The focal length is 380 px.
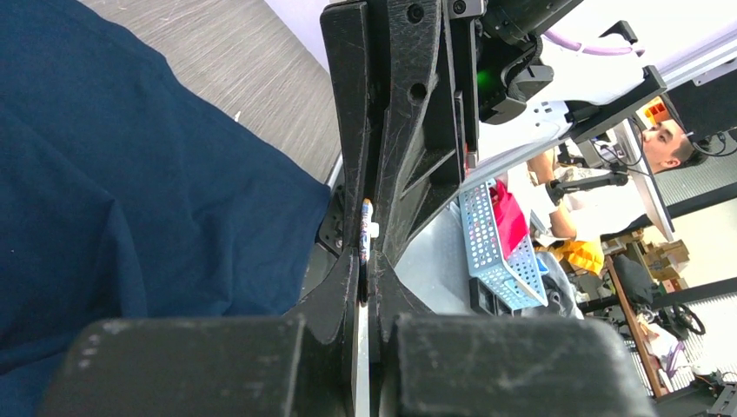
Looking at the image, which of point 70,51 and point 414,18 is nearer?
point 414,18

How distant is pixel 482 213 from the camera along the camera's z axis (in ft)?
2.825

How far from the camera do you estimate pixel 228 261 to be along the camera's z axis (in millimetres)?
375

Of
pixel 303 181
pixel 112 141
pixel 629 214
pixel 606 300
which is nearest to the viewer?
pixel 112 141

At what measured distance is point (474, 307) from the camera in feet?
2.478

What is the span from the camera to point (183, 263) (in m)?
0.351

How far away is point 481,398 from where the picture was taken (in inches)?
1.17

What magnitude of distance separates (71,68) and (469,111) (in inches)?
14.63

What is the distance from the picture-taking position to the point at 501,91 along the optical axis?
0.277 metres

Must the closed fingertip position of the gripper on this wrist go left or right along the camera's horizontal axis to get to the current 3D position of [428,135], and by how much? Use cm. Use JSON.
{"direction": "right", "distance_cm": 3.4}

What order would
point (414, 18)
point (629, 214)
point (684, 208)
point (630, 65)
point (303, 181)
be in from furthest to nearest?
point (684, 208), point (629, 214), point (303, 181), point (630, 65), point (414, 18)

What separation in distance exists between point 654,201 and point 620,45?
660mm

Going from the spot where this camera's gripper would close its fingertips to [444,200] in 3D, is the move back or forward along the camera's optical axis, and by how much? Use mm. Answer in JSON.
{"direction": "forward", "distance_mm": 49}

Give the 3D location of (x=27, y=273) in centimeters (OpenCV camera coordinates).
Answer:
(-24.2, 4.5, 26.4)

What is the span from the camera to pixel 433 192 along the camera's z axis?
0.662 feet

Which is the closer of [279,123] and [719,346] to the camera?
[279,123]

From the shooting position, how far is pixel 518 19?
0.731 feet

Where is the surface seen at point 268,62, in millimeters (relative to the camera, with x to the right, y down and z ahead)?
(-160, -235, 595)

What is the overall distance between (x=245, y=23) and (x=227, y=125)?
22.7 centimetres

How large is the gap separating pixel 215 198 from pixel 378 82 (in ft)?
0.963

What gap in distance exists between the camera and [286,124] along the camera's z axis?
1.849 feet

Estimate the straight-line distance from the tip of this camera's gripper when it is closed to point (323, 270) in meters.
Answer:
0.352

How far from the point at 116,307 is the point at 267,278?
6.06 inches

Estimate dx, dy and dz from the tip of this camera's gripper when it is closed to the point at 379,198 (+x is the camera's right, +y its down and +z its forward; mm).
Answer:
(8, -23, 12)

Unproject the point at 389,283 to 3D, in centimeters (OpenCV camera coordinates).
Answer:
(0.6, 2.0, 10.2)

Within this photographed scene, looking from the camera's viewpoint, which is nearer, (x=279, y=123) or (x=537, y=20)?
(x=537, y=20)

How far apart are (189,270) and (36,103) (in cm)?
18.7
